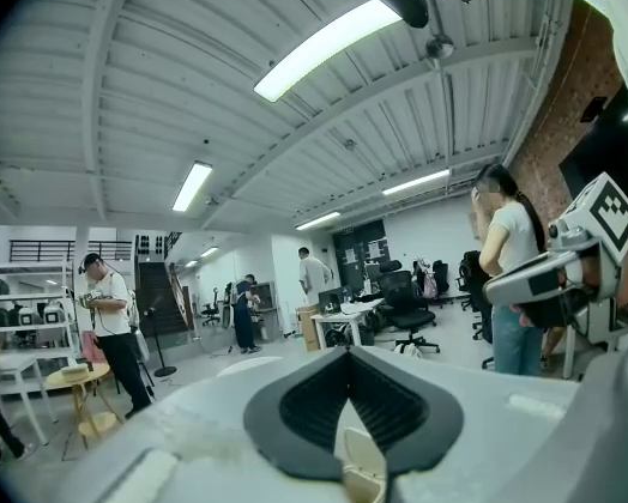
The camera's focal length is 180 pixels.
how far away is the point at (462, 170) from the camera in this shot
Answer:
around 268 centimeters
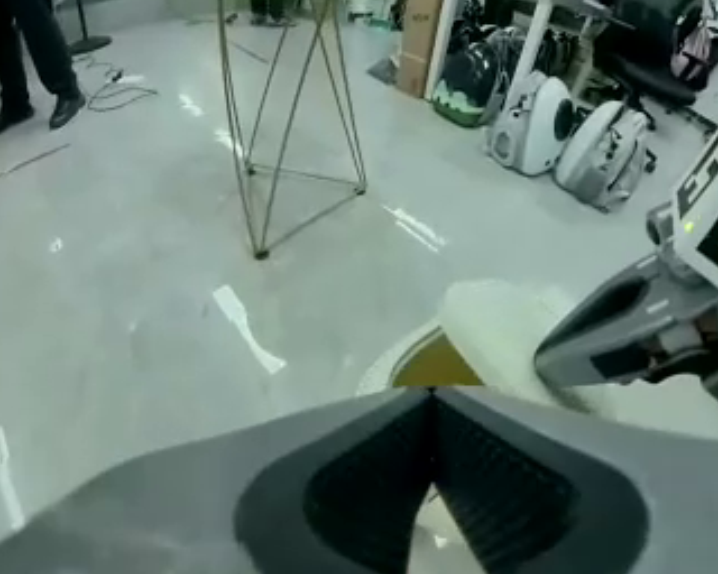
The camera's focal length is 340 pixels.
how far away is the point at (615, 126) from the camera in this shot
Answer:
around 96 centimeters
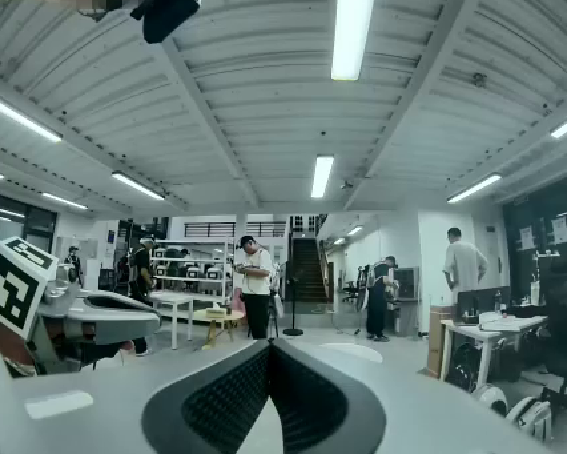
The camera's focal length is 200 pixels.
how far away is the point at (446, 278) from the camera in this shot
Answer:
around 209 centimeters
